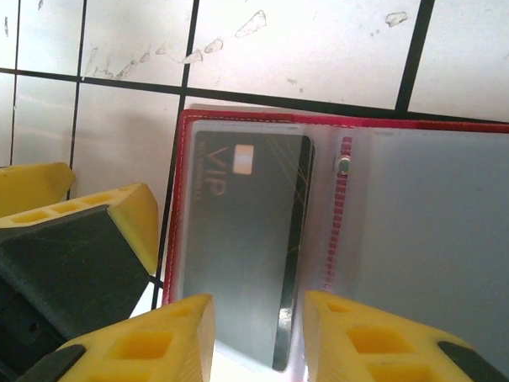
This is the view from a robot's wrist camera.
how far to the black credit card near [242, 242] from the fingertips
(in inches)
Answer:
~1.5 in
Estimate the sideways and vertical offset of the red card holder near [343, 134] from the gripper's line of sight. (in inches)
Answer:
right 1.1 in, then up 1.6 in
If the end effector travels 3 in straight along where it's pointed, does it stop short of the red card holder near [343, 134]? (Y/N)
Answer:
N
